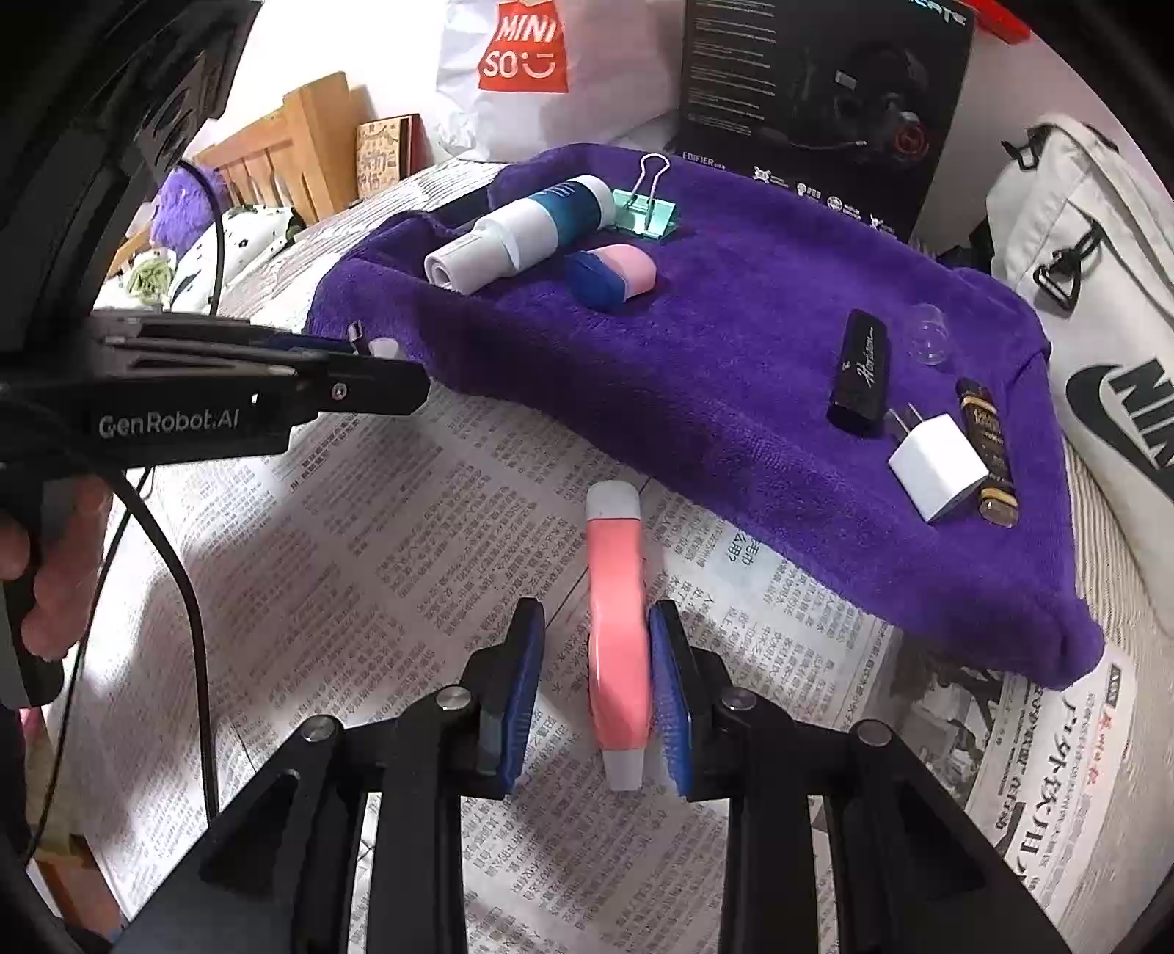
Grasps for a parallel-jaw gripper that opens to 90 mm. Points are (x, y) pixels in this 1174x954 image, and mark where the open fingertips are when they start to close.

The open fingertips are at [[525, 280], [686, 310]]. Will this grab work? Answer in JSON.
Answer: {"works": false, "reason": "blocked"}

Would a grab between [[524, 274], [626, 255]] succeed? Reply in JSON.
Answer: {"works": false, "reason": "slips"}

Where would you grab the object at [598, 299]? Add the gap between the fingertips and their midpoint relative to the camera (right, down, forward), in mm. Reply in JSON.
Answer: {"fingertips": [[532, 309], [687, 272]], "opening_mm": 80, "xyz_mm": [8, -98, 193]}

